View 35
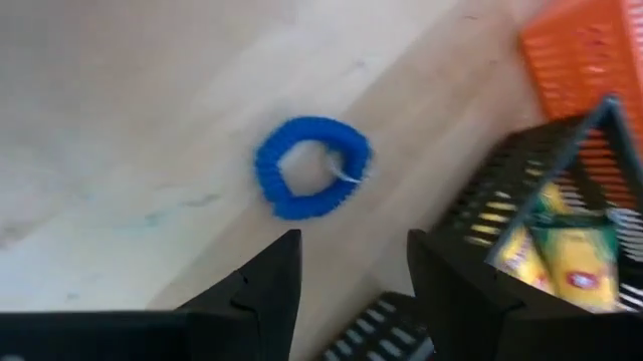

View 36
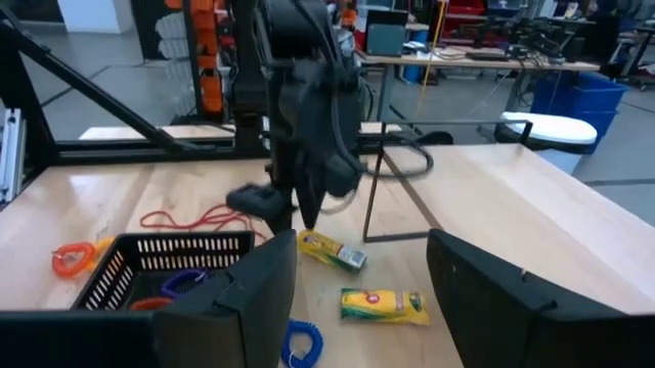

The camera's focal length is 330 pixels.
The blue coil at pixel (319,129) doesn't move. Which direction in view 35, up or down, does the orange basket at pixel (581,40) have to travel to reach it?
down
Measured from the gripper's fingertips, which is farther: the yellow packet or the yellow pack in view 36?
yellow pack
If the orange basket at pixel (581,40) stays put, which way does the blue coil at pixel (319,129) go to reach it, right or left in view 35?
right
